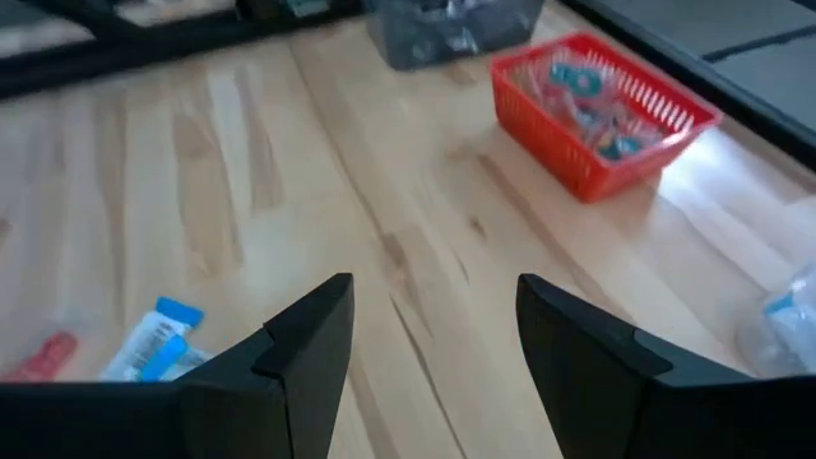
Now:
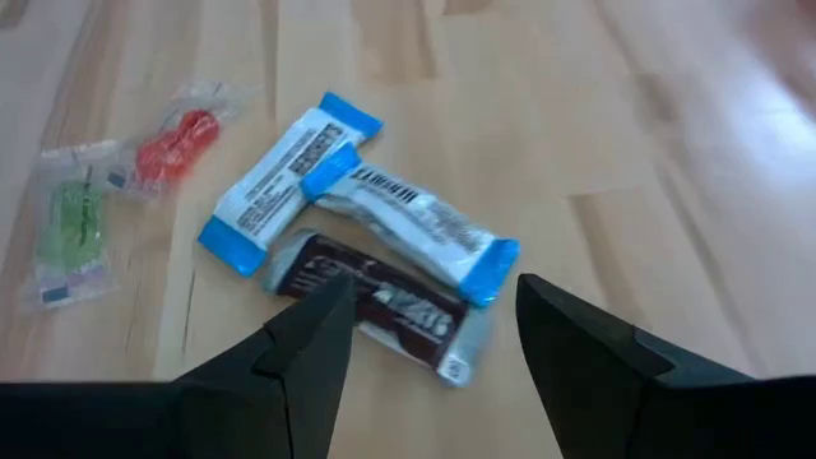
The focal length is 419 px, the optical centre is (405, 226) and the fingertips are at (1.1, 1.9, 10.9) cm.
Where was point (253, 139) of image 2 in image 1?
[105, 345]
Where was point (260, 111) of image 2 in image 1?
[110, 322]
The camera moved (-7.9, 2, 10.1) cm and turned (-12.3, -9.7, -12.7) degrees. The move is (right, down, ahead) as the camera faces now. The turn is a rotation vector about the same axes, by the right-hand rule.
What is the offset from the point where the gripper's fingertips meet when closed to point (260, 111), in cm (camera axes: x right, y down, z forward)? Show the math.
Match in image 1: (110, 322)
Lens distortion: small
Without the rotation = (110, 322) rotated by (12.3, 9.7, 12.7) degrees = (205, 174)
Parallax in y = 174 - 111 = 63 px
Pixels from centre = 174 - 226 = -52 px
Depth = (focal length * move down - pixels from centre * move ahead) / parallax = (419 * 2 - (-52) * 10.1) / 63 = (838 - (-525.2)) / 63 = 1363.2 / 63 = 21.6 cm
Right of the camera = (x - centre x) * depth / focal length = (260 - 405) * 21.6 / 419 = -7.5 cm
Down from the camera = (y - centre y) * depth / focal length = (111 - 226) * 21.6 / 419 = -5.9 cm
Offset = (right, down, depth) - fingertips = (-7.5, -5.9, 21.6) - (1.1, 1.9, 10.9) = (-8.6, -7.8, 10.7) cm
Between the fingers? no
